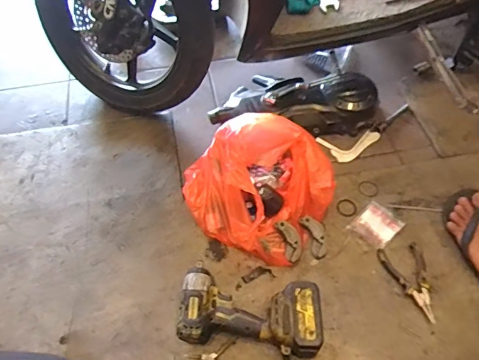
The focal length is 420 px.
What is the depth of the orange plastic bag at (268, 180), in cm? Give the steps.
Opposite edges: (181, 190), (334, 190)
True size across the view ≈ 33.8 cm
Size in pixels = 334 - 181 = 153 px
Distance = focal length * true size / size in pixels = 420 * 33.8 / 153 = 92.8 cm
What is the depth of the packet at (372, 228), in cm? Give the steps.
Opposite edges: (361, 212), (392, 239)
True size across the view ≈ 8.8 cm
Size in pixels = sqrt((392 - 361)^2 + (239 - 212)^2) = 41 px
Distance = focal length * true size / size in pixels = 420 * 8.8 / 41 = 90.1 cm
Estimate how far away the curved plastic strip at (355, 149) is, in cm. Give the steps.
Opposite edges: (317, 142), (380, 134)
True size across the view ≈ 15.9 cm
Size in pixels = sqrt((380 - 317)^2 + (142 - 134)^2) = 64 px
Distance = focal length * true size / size in pixels = 420 * 15.9 / 64 = 104.3 cm
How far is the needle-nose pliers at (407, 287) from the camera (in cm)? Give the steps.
Opposite edges: (381, 248), (434, 324)
True size across the view ≈ 18.1 cm
Size in pixels = sqrt((434 - 381)^2 + (324 - 248)^2) = 93 px
Distance = focal length * true size / size in pixels = 420 * 18.1 / 93 = 81.7 cm
